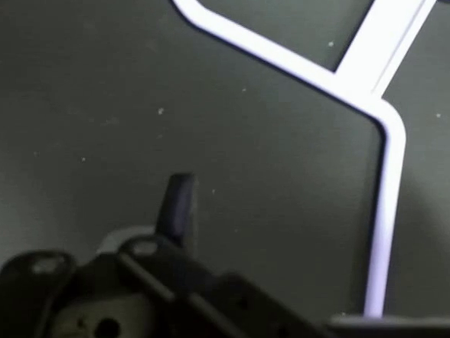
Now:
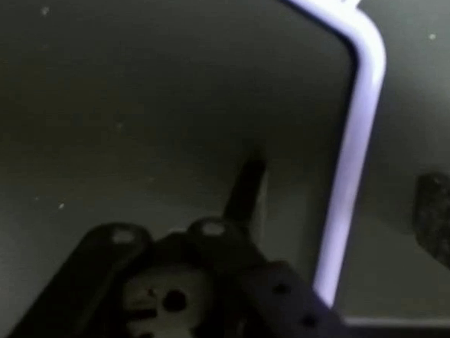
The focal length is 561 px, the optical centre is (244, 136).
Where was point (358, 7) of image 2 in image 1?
[382, 97]
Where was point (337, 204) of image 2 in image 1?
[379, 242]
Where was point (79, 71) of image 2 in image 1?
[184, 152]
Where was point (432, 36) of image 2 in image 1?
[438, 115]
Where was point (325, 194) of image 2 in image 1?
[369, 236]
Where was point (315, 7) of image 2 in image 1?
[352, 99]
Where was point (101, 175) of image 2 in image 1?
[199, 229]
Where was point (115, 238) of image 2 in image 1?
on the gripper
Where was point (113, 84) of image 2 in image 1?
[208, 160]
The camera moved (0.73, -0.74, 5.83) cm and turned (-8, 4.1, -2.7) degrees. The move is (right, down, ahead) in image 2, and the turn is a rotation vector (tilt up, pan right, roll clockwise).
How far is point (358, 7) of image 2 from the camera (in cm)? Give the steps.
In image 1: (382, 97)
Lens distortion: small
With the camera's turn undone = (382, 97) rotated by (8, -4.1, 2.7) degrees = (346, 24)
Disparity in y = 24 - 7 = 17 px
Pixels from centre = 24 - 136 = -112 px
Depth = (focal length * move down - pixels from centre * move ahead) / disparity = (561 * (-0.74) - (-112) * 5.83) / 17 = (-415.14 - (-652.96)) / 17 = 237.82 / 17 = 14.0 cm
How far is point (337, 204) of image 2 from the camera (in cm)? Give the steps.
In image 1: (379, 242)
Lens distortion: small
With the camera's turn undone = (379, 242) rotated by (8, -4.1, 2.7) degrees = (332, 167)
Disparity in y = 167 - 204 = -37 px
Pixels from centre = 167 - 136 = 31 px
Depth = (focal length * move down - pixels from centre * move ahead) / disparity = (561 * (-0.74) - 31 * 5.83) / (-37) = (-415.14 - 180.73) / (-37) = -595.87 / (-37) = 16.1 cm
